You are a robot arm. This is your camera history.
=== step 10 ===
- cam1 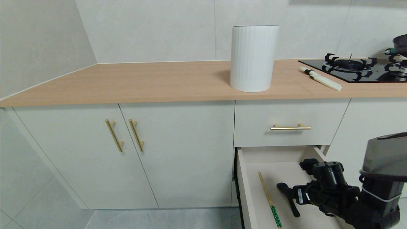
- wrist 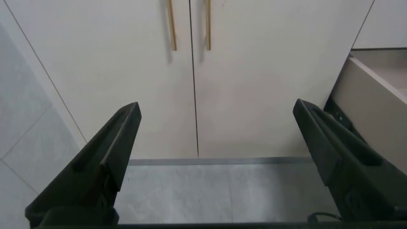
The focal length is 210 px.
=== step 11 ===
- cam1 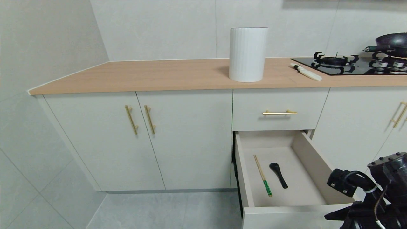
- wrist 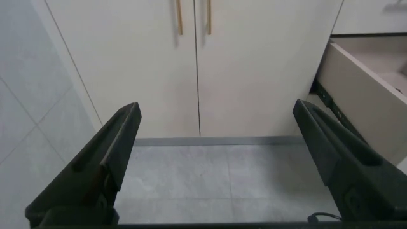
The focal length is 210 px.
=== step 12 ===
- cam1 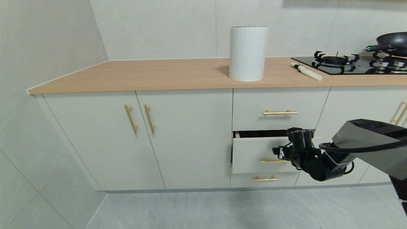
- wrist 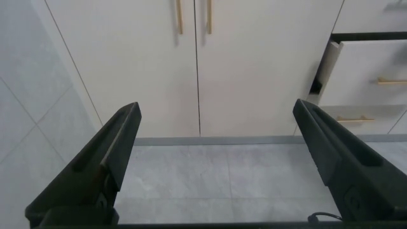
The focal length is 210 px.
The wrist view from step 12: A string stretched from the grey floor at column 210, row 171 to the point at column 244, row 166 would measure six inches.
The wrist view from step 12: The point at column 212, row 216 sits thirty-one inches from the camera.
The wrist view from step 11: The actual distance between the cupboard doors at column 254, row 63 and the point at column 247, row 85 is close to three inches.
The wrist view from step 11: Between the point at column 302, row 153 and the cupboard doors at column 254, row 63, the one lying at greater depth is the point at column 302, row 153.
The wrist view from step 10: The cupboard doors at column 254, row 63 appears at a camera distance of twenty-two inches.
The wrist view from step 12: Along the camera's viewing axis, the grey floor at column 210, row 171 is thirty-six inches out.
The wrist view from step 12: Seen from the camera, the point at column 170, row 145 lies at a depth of forty inches.
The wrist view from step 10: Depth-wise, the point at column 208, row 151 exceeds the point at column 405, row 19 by thirteen inches.
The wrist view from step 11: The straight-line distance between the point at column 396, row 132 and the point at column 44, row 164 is thirty-five inches.
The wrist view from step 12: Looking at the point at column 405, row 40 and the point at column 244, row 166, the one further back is the point at column 244, row 166.
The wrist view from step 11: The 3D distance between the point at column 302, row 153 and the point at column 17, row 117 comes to forty-two inches.
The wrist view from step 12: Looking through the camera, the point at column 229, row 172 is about thirty-six inches away.
